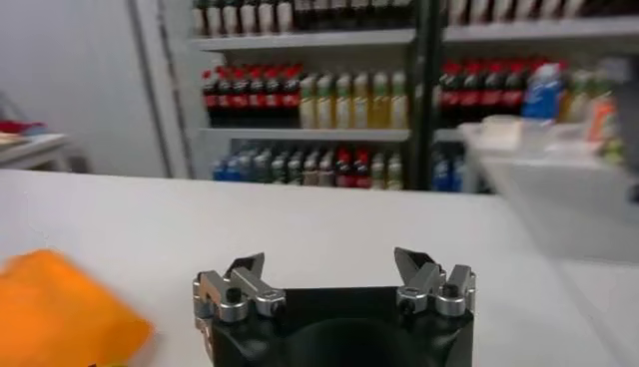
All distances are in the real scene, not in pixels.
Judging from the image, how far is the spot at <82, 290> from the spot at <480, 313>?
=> roughly 438 millimetres
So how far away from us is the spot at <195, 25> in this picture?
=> 1308 millimetres, roughly.
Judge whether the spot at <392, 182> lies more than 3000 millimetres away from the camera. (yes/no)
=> no
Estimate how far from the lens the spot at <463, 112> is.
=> Roughly 1238 millimetres.
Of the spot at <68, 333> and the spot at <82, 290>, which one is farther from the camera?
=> That's the spot at <82, 290>.
